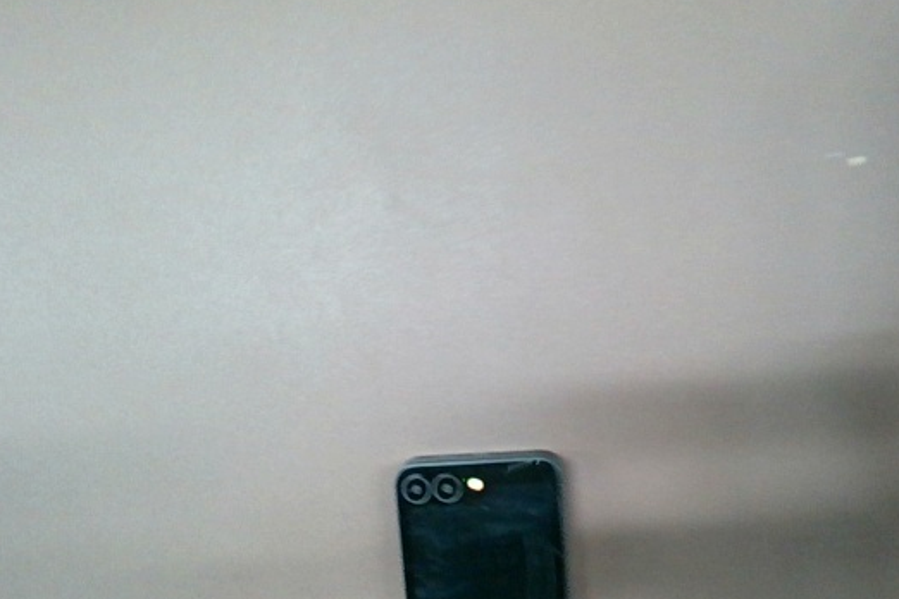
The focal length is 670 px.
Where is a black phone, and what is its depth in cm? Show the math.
Location: (483, 556)
Endpoints: (401, 554), (566, 544)
Apparent span = √((566 - 401)² + (554 - 544)²) = 165 px
True span ≈ 7.2 cm
Distance = focal length × true span / apparent span = 670 × 7.2 / 165 = 29.2 cm
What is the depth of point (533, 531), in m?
0.286
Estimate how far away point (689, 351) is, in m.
0.283
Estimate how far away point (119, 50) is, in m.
0.287
